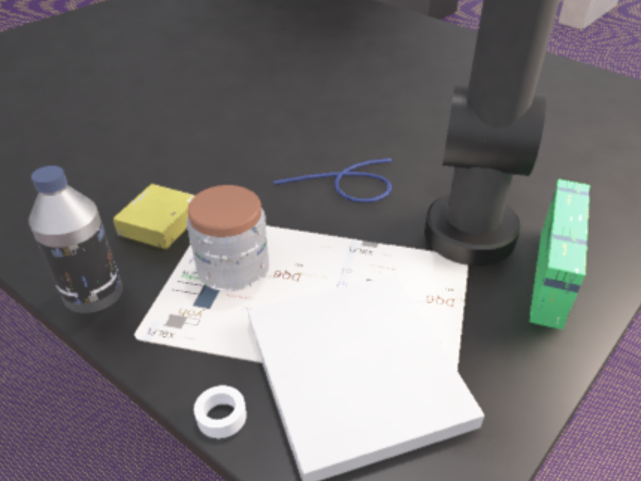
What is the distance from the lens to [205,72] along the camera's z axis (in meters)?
1.194

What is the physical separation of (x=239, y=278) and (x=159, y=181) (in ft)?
0.921

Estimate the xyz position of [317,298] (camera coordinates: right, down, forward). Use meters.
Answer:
(-0.003, 0.067, 0.685)

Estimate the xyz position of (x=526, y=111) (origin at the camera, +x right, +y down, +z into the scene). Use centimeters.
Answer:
(22.3, -13.9, 65.1)

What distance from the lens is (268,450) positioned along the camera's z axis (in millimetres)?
563

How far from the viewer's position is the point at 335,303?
0.678 m

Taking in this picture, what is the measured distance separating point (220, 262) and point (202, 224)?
5.0 cm

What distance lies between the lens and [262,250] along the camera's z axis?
0.712 metres

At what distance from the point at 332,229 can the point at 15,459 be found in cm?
101.8

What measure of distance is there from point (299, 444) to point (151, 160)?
57.1cm

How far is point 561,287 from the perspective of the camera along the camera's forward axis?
639 millimetres

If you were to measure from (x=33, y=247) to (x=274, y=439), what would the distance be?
1.434ft

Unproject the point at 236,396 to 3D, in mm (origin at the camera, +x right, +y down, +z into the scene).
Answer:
(-83, 155, 589)

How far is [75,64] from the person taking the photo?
1.218 metres

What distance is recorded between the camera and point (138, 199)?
82.9cm

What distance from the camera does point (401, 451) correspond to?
551mm

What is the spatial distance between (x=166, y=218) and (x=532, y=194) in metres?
0.522

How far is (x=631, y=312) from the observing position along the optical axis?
2.278 feet
